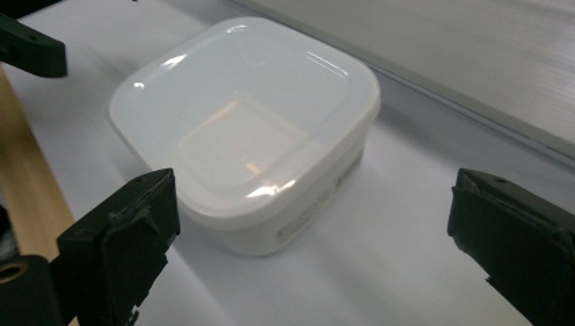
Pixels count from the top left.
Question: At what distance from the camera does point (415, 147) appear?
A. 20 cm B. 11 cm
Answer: A

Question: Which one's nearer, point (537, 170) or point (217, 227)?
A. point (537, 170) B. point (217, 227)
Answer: B

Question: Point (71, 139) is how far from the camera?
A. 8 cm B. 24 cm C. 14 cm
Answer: B

